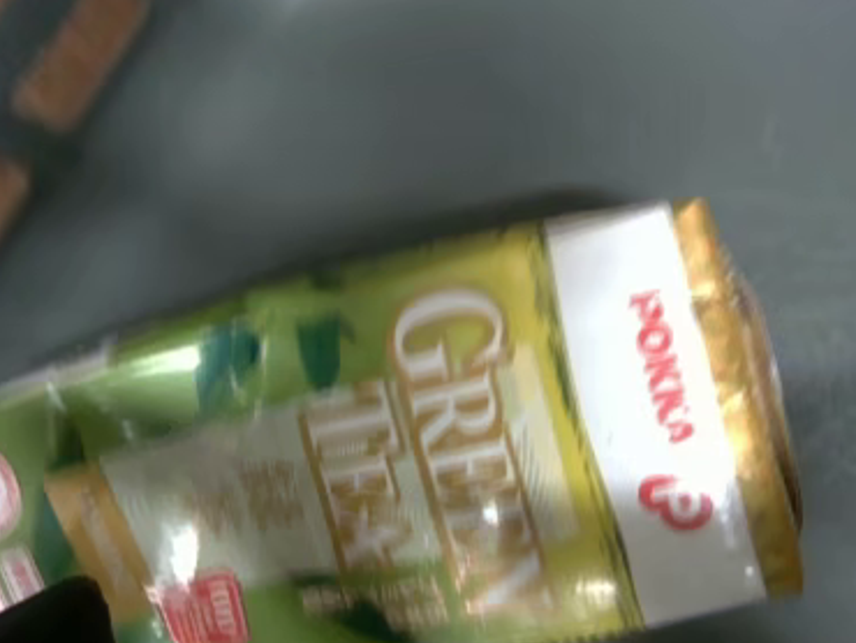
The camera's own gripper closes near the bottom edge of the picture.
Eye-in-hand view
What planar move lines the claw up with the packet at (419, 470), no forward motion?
9 millimeters to the left / 10 millimeters up
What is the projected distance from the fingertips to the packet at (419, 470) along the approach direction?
19 millimeters
